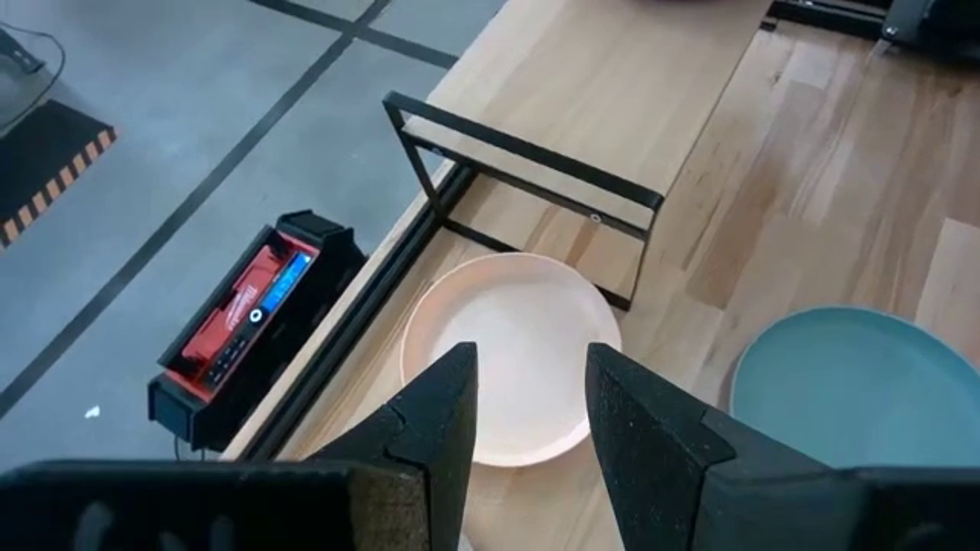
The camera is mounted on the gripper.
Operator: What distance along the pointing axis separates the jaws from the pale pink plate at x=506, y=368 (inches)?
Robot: 11.2
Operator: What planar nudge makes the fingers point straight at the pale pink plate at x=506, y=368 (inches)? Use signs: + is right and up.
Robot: (+0.0, -6.5)
